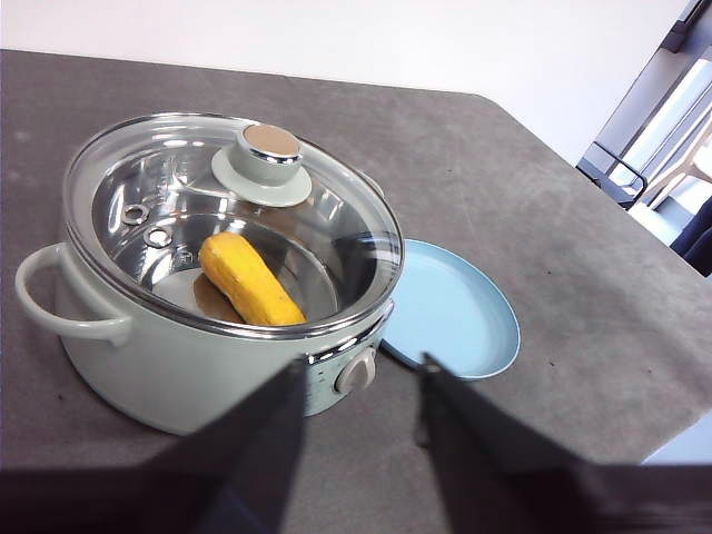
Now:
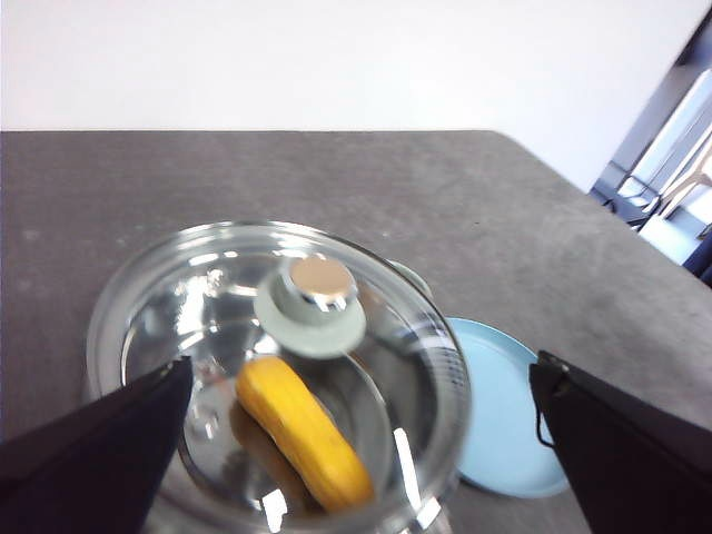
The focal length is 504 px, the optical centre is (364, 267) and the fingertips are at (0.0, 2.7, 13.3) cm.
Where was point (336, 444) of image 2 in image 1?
[284, 301]
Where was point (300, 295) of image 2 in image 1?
[252, 149]
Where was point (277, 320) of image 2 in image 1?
[232, 177]
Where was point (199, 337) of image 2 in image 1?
[171, 221]
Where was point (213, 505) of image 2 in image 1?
[166, 300]
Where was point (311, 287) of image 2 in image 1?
[262, 145]
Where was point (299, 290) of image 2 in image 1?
[251, 147]
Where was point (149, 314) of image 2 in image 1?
[121, 187]
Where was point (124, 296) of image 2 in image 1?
[97, 160]
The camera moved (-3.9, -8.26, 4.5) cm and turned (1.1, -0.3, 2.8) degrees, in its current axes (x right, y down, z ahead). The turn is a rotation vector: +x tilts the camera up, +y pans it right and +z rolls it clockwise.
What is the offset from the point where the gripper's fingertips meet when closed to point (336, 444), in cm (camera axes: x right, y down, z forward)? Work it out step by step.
Same point in image 1: (284, 301)
Lens distortion: small
With the camera's turn undone = (284, 301) rotated by (-1.1, 0.3, -2.8) degrees = (289, 315)
Shift in y = 315 − 444 = -129 px
Pixels from centre = 315 − 267 = 48 px
Depth = (focal length × move down − pixels from centre × move ahead) / shift = (504 × (-8.26) − 48 × 4.5) / (-129) = (-4163.04 − 216) / (-129) = -4379.04 / (-129) = 33.9 cm
Right of the camera = (x − centre x) × depth / focal length = (336 − 364) × 33.9 / 504 = -1.9 cm
Down from the camera = (y − centre y) × depth / focal length = (444 − 267) × 33.9 / 504 = 11.9 cm
Offset = (right, down, depth) − fingertips = (-1.9, 11.9, 33.9) − (0.0, 2.7, 13.3) = (-1.9, 9.2, 20.6) cm
If I closed now, would that point be between the fingertips? no
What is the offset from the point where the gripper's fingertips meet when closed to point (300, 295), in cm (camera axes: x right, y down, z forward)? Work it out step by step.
Same point in image 1: (252, 149)
Lens distortion: small
With the camera's turn undone = (252, 149) rotated by (-1.1, 0.3, -2.8) degrees = (250, 165)
Shift in y = 165 − 295 = -130 px
Pixels from centre = 165 − 267 = -102 px
Depth = (focal length × move down − pixels from centre × move ahead) / shift = (504 × (-8.26) − (-102) × 4.5) / (-130) = (-4163.04 − (-459)) / (-130) = -3704.04 / (-130) = 28.5 cm
Right of the camera = (x − centre x) × depth / focal length = (300 − 364) × 28.5 / 504 = -3.6 cm
Down from the camera = (y − centre y) × depth / focal length = (295 − 267) × 28.5 / 504 = 1.6 cm
Offset = (right, down, depth) − fingertips = (-3.6, 1.6, 28.5) − (0.0, 2.7, 13.3) = (-3.6, -1.1, 15.2) cm
If I closed now, would that point be between the fingertips? no
